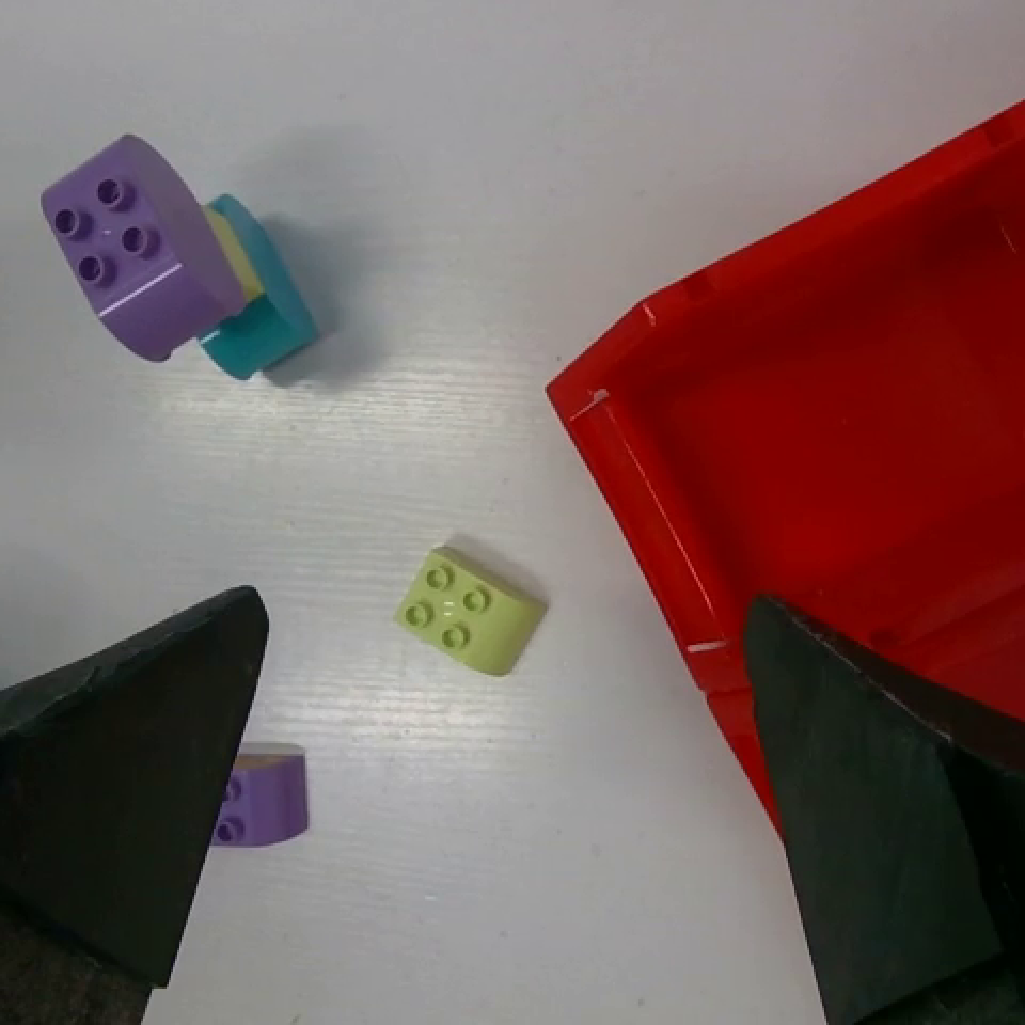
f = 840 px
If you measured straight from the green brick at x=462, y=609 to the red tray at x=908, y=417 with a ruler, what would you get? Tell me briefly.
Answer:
That's roughly 17.6 cm.
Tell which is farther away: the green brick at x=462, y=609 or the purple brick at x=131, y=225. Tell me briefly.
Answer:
The green brick is more distant.
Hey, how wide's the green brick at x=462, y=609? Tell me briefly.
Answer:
About 4.7 cm across.
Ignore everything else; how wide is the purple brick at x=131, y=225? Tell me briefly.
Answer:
roughly 4.3 cm
